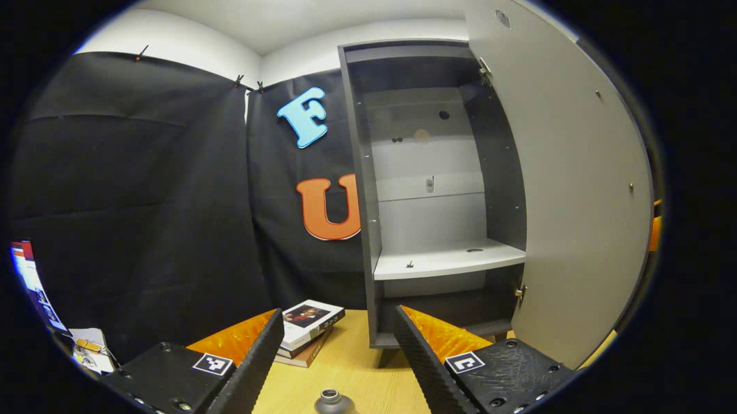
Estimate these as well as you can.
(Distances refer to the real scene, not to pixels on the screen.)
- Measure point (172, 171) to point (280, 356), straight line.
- 810mm.
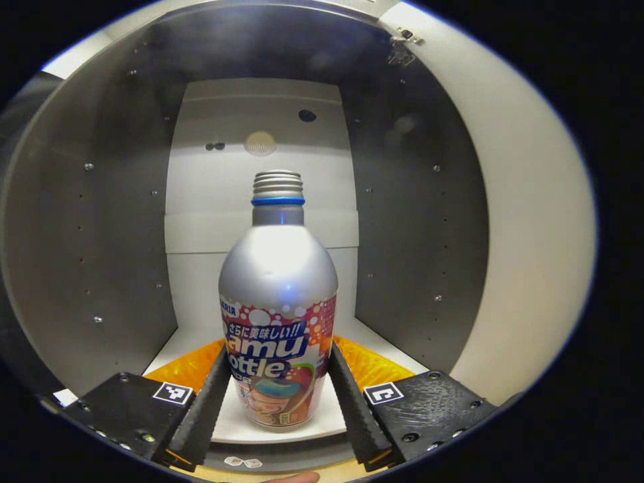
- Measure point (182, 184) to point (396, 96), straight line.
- 375mm.
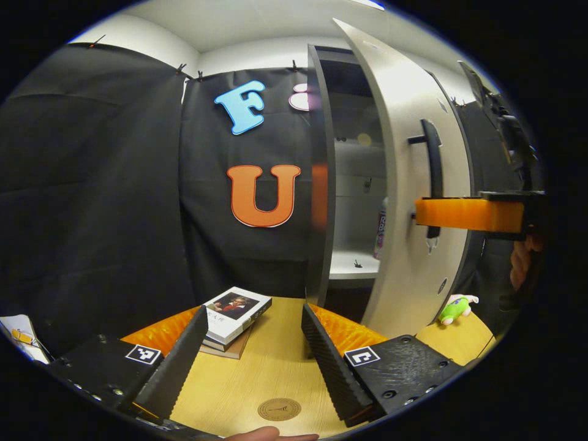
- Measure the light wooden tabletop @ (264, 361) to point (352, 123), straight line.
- 883mm.
